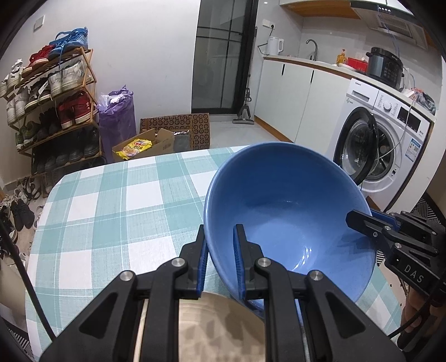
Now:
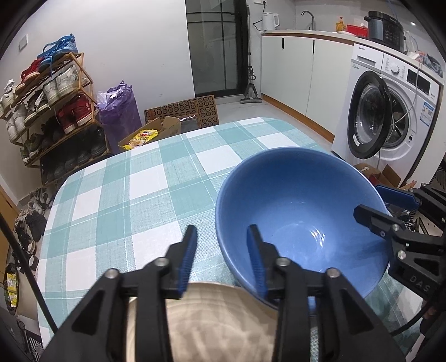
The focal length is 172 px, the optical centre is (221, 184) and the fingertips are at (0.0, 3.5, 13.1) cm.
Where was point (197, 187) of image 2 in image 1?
[190, 208]
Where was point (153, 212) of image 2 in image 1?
[149, 225]
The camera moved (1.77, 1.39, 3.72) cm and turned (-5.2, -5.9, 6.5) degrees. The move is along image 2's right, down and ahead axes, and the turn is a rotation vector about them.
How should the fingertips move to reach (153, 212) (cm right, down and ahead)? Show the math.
Same point in image 1: (149, 225)
Lens distortion: too large to triangulate
Depth by eye ≈ 25.3 cm
Right of the camera ≈ -10.7 cm
Down from the camera ≈ 4.4 cm
Offset = (right, down, depth) - fingertips = (-10.7, 4.4, 25.3) - (0.0, 3.5, 13.1) = (-10.7, 0.9, 12.2) cm
Would the fingertips close on that exact spot? no
